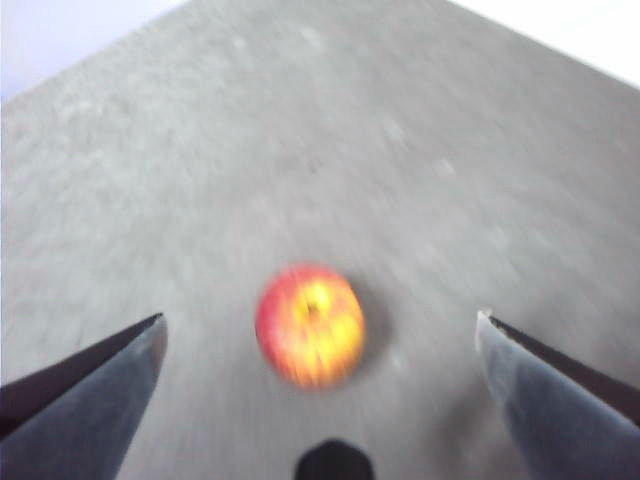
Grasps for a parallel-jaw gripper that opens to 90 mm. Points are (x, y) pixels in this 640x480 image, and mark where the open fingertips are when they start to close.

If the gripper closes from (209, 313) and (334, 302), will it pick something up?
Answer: No

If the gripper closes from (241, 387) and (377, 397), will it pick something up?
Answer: No

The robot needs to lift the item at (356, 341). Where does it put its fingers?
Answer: [[246, 360], [372, 301]]

